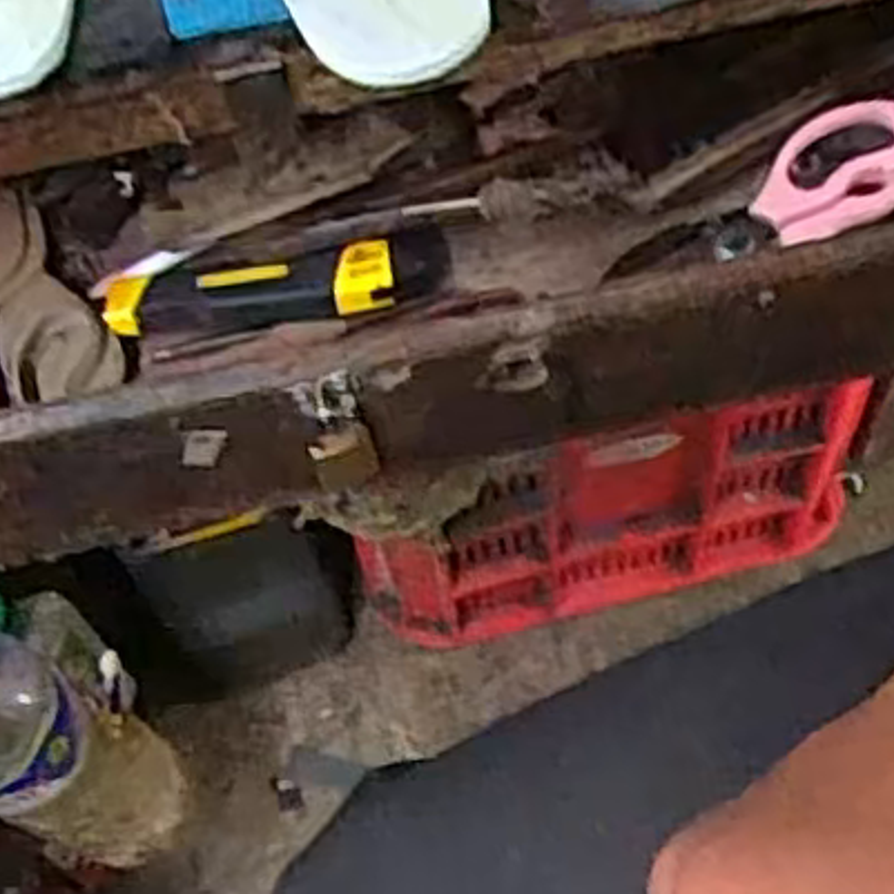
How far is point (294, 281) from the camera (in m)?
0.604
